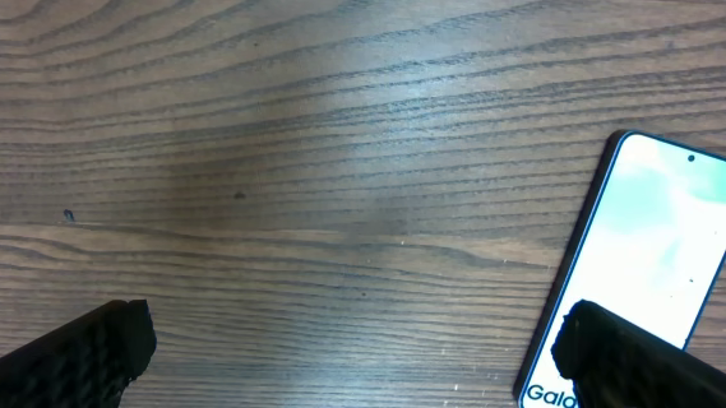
So is the phone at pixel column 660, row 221 left of the fingers, or right of them? Going by the photo, right.
Tool tip moves 20 centimeters along its heading. Still short of the phone afterwards? no
